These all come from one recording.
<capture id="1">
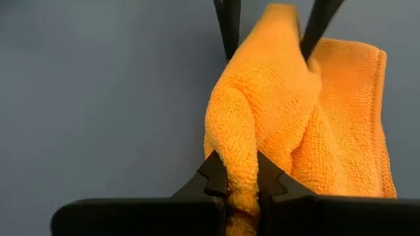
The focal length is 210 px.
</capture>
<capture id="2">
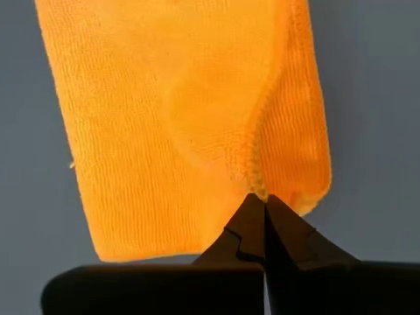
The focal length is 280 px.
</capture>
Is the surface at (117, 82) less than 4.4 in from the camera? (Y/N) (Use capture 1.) N
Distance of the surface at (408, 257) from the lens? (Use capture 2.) ~5.6 in
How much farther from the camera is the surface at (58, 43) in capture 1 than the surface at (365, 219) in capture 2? 1.0 in
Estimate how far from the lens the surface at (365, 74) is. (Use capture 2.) ~5.5 in
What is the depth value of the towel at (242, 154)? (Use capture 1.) ~3.3 in
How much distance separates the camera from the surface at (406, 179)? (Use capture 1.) ~4.7 in
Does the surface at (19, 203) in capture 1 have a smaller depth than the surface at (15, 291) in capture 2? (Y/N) Y
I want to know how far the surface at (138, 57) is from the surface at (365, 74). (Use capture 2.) ~4.7 in
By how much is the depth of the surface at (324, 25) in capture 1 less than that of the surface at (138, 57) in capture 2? 0.9 in
